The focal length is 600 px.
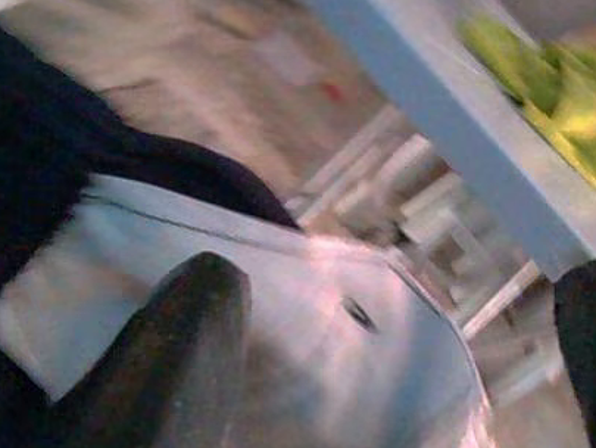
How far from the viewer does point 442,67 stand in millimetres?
469

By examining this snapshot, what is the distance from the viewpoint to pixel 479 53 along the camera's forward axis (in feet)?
1.92

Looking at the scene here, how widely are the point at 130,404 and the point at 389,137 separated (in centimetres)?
84.5

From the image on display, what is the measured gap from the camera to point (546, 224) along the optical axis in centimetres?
45.8

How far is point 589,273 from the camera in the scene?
0.09 m

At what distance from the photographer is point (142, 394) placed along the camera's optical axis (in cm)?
6.6

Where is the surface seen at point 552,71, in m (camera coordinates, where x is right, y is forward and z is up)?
(0.254, 0.584, 0.153)

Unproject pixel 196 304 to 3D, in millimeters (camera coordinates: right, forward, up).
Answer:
(-13, 82, -11)

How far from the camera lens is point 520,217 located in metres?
0.46

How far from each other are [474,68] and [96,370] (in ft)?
1.76

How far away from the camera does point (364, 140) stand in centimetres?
87.6

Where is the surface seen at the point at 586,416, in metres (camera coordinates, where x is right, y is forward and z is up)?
(0.044, 0.087, -0.029)

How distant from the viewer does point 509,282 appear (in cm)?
94.6

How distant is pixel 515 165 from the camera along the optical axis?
1.480ft
